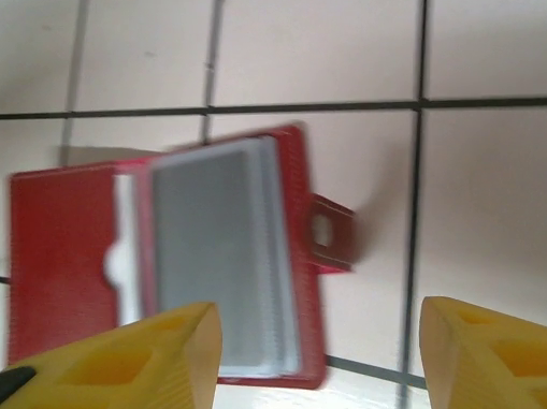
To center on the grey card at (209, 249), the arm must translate left.
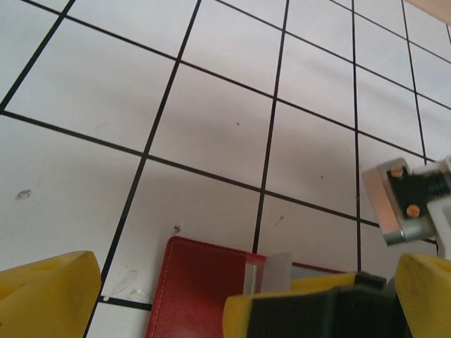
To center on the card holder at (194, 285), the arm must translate left.
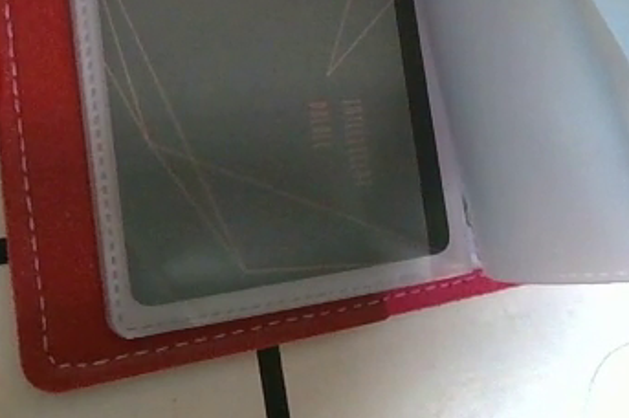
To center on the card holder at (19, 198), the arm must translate left.
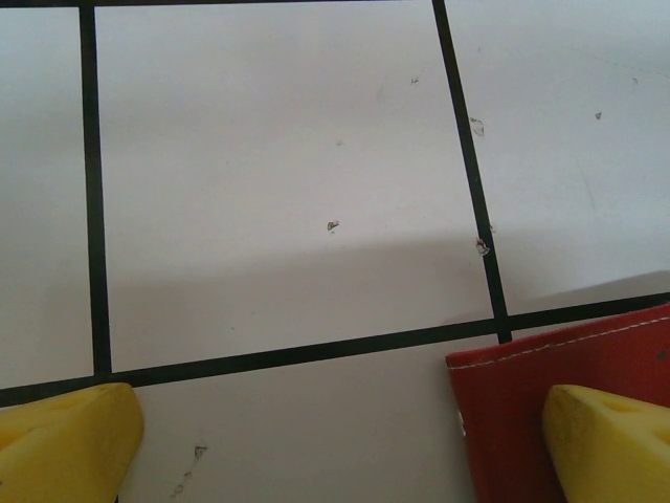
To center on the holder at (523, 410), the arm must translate right.
